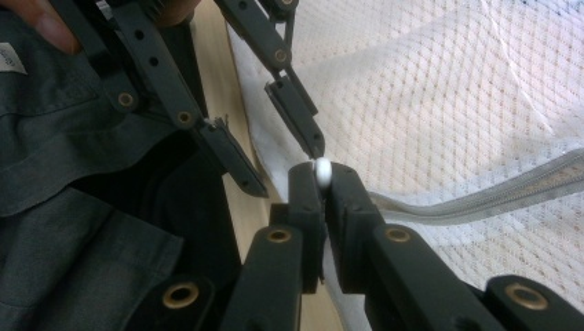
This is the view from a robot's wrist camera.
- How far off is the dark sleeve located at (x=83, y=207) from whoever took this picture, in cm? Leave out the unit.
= 18.1
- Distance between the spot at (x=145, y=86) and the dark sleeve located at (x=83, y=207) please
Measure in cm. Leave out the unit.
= 9.9
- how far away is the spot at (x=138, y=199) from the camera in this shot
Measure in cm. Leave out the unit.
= 21.0
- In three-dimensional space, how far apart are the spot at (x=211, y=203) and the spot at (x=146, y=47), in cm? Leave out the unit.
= 11.6
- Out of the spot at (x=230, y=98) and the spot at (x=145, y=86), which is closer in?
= spot at (x=145, y=86)
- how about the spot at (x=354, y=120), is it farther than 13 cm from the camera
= yep
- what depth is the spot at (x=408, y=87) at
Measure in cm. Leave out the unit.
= 17.2
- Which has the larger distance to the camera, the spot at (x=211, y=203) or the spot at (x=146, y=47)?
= spot at (x=211, y=203)
